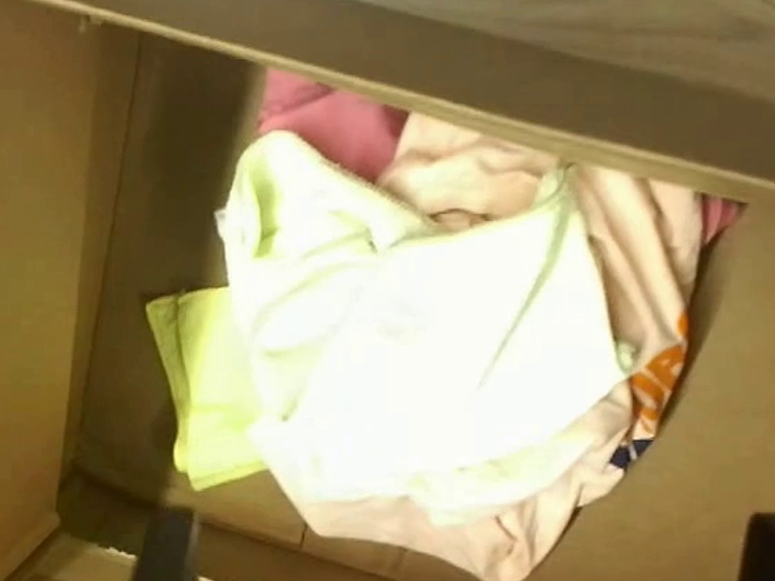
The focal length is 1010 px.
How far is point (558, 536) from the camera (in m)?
0.625
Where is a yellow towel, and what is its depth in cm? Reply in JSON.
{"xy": [209, 388], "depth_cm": 65.5}
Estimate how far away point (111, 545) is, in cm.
63.6
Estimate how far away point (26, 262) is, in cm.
49.6
